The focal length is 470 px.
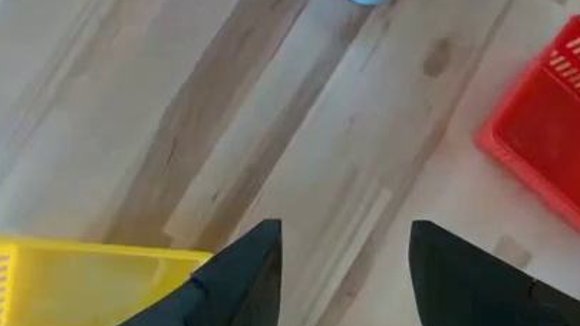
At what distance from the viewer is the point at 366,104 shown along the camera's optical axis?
1.162ft

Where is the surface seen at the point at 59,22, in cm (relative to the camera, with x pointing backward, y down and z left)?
(-33.5, -10.0, 16.3)

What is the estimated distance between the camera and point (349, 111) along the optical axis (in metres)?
0.353

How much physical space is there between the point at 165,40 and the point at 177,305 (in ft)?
0.999

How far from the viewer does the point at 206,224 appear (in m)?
0.341

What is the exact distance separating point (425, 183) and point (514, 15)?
0.516ft

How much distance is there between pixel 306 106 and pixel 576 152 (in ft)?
0.740

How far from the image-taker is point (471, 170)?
0.361 metres

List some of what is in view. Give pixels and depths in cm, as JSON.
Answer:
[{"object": "yellow basket", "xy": [50, 287], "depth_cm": 32.8}]

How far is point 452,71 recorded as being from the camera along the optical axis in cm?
36.2

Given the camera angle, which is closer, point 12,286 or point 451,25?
point 12,286

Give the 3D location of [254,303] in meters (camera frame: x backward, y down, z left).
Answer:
(-0.073, 0.022, 0.005)

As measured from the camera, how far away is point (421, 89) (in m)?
0.359

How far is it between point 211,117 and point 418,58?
166 millimetres

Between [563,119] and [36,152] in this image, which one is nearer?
[36,152]

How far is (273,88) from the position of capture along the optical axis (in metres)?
0.348

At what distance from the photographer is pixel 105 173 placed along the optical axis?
1.099 ft
